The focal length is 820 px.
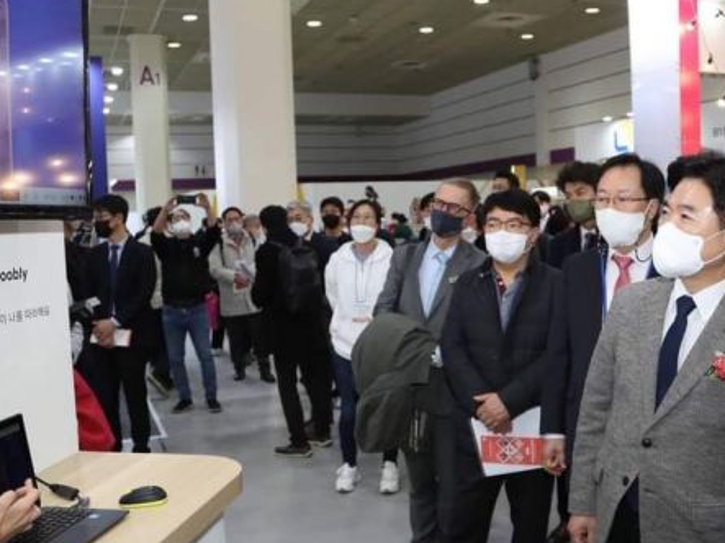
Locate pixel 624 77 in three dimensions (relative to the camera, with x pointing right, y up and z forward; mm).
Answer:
(4507, 3332, 13949)

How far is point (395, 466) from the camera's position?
449 centimetres

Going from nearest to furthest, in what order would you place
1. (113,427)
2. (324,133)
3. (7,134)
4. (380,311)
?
(7,134), (380,311), (113,427), (324,133)

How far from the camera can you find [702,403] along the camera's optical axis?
5.65 feet

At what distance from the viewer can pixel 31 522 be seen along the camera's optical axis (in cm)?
150

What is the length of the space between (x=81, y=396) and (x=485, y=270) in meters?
1.42

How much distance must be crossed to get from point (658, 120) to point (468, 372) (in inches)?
149

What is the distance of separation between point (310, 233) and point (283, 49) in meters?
1.80

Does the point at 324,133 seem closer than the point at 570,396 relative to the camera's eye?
No

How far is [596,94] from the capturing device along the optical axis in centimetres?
1468

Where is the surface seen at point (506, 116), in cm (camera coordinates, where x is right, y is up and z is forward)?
(314, 336, 1772)

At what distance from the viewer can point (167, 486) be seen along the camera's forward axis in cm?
184

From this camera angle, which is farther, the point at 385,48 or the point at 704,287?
the point at 385,48

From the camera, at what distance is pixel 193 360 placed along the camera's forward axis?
9.11 meters

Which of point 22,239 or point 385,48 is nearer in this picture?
point 22,239

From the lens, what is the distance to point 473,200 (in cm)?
349

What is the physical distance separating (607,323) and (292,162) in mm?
5672

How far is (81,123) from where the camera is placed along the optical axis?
2095 mm

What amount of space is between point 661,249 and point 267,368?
5.89 meters

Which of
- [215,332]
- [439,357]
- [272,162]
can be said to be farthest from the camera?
[215,332]

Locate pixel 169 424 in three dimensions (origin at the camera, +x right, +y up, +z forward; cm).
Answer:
(-142, -113, 603)

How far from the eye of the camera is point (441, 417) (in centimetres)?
300

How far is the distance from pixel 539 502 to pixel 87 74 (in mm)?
2023
